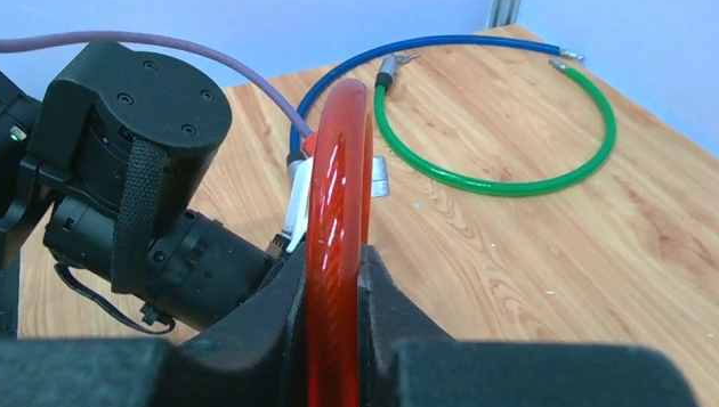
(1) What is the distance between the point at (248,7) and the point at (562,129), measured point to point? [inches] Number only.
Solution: 16.4
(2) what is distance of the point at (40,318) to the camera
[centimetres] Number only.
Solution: 39.3
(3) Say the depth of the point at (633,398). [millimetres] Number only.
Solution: 31
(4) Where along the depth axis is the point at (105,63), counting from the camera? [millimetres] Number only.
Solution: 207
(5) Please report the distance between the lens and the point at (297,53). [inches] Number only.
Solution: 26.9
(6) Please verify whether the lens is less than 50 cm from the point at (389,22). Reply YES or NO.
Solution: NO
